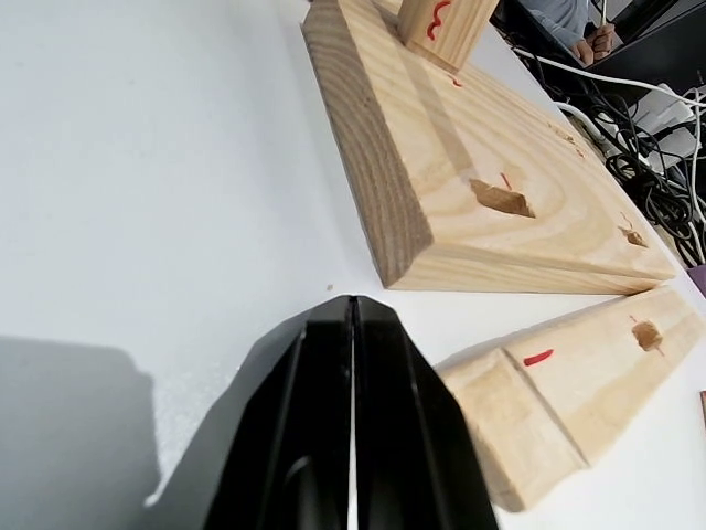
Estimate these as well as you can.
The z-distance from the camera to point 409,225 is 0.109 metres.
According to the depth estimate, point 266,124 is 0.128 metres from the camera.
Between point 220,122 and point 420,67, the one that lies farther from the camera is point 420,67.
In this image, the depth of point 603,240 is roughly 0.184 metres.
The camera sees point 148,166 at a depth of 0.094 metres.
